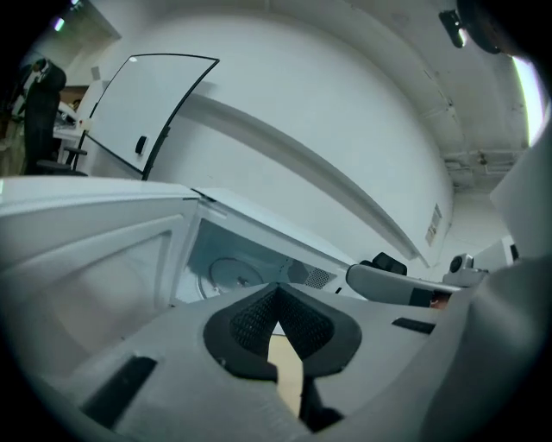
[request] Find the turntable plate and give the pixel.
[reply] (x=235, y=275)
